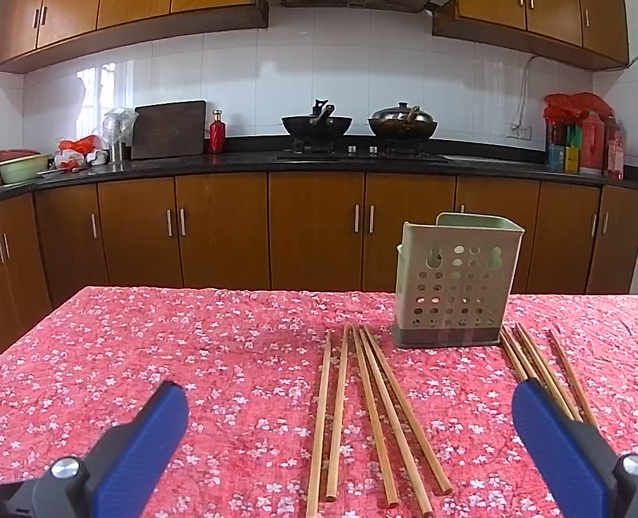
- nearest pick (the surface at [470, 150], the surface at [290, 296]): The surface at [290, 296]
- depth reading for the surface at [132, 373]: 14 inches
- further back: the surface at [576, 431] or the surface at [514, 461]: The surface at [514, 461]
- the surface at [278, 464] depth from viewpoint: 10 inches
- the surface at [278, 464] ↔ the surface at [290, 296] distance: 12 inches
